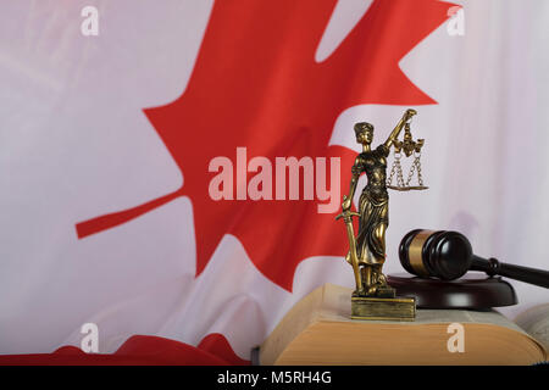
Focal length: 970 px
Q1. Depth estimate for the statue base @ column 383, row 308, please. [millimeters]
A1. 748

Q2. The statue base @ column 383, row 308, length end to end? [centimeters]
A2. 5

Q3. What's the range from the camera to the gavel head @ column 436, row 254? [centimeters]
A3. 80

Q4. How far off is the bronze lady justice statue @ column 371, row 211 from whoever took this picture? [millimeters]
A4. 762

